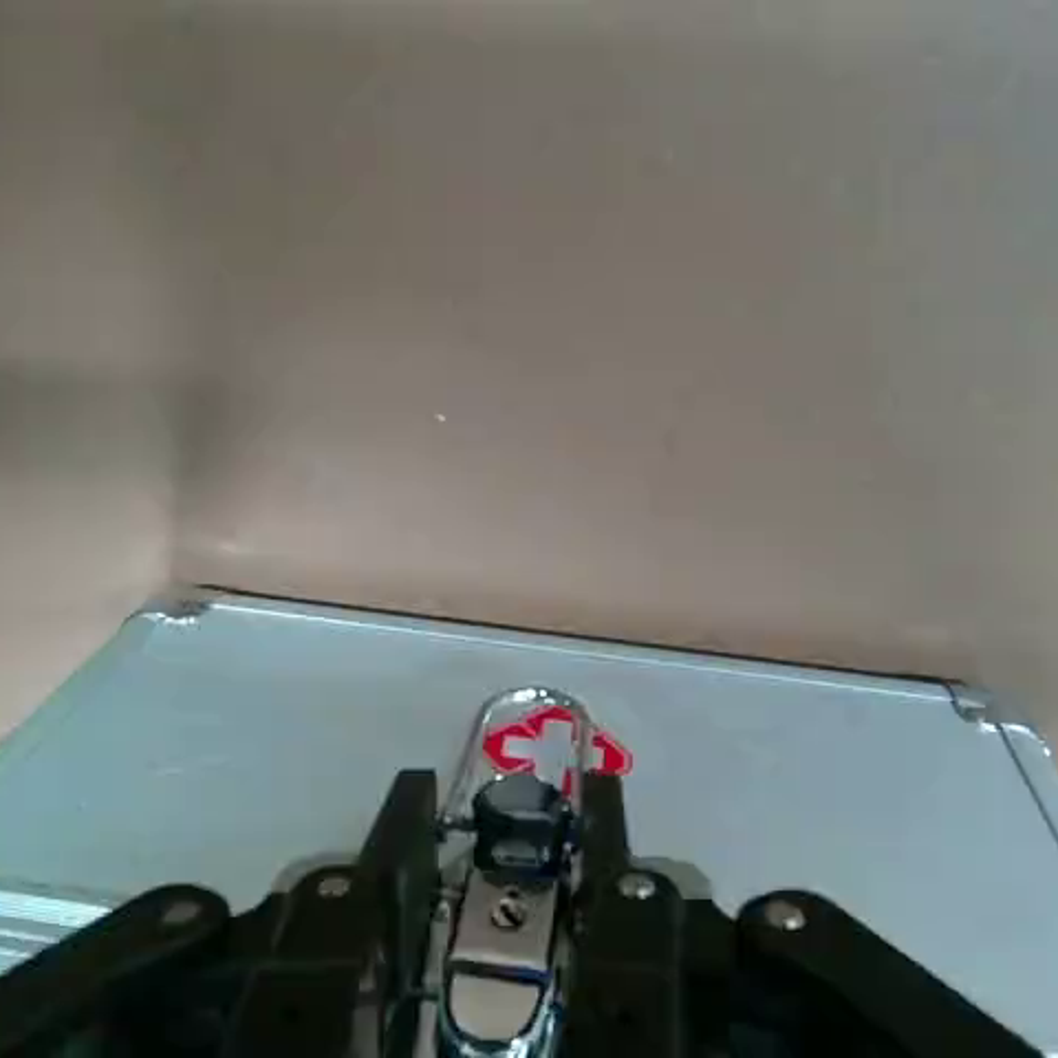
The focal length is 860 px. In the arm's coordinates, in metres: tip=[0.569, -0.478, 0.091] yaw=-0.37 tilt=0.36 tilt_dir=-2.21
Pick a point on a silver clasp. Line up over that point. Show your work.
Silver clasp: at (510, 935)
Where the gripper would land: (511, 818)
Gap right in the picture ~ 0.004 m
Gap up in the picture ~ 0.001 m
Picture right, in the arm's axes = (cos(yaw), sin(yaw)) = (cos(-0.37), sin(-0.37)) = (0.932, -0.362)
Picture up, in the arm's axes = (-sin(yaw), cos(yaw)) = (0.362, 0.932)
Move = gap right * picture right + gap up * picture up = 0.004 * (0.932, -0.362) + 0.001 * (0.362, 0.932) = (0.004, -0.001) m
New position = tip + move = (0.569, -0.478) + (0.004, -0.001) = (0.573, -0.479) m
Distance to move = sqrt(0.004**2 + (-0.001)**2) = 0.004 m
Lined up before moving (within 0.02 m)? 0.004 < 0.02, so yes
